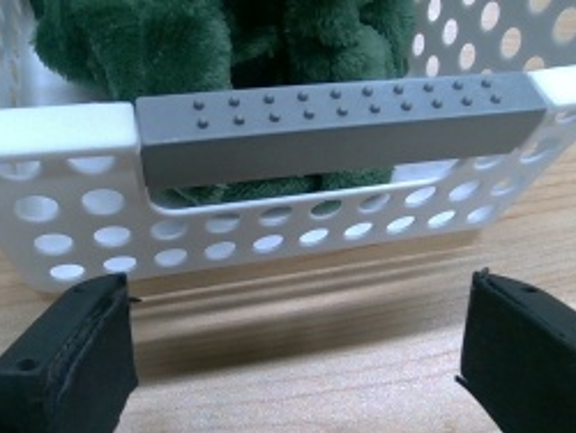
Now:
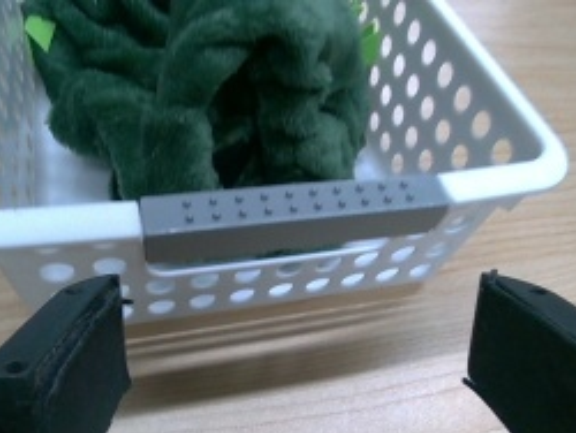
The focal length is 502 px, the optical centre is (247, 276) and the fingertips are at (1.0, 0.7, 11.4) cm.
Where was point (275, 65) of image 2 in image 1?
out of view
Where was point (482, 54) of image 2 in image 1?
out of view
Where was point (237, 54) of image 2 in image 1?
out of view
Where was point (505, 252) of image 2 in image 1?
out of view
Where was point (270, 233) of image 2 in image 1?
[311, 146]
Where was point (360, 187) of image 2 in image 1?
[429, 86]
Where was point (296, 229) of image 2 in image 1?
[345, 140]
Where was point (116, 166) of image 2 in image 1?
[112, 87]
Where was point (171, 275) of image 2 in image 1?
[181, 214]
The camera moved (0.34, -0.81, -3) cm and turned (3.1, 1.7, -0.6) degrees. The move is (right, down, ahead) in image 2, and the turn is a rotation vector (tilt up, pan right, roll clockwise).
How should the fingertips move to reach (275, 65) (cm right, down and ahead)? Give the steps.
Match in image 1: out of view, so can't triangulate
Estimated depth: about 15.7 cm
Right of the camera = (x - centre x) * depth / focal length = (275 - 247) * 15.7 / 502 = 0.9 cm
Down from the camera = (y - centre y) * depth / focal length = (65 - 276) * 15.7 / 502 = -6.6 cm
From the fingertips = (right, down, depth) - fingertips = (0.9, -6.6, 15.7) - (1.0, 0.7, 11.4) = (-0.1, -7.3, 4.3) cm
If I closed now, would that point be between the fingertips? no
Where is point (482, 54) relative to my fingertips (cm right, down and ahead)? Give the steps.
Match in image 1: out of view, so can't triangulate
Estimated depth: about 17.3 cm
Right of the camera: about 8.2 cm
Down from the camera: about -7.8 cm
From the fingertips = (right, down, depth) - fingertips = (8.2, -7.8, 17.3) - (1.0, 0.7, 11.4) = (7.2, -8.5, 5.9) cm
If I closed now, would that point be between the fingertips? no
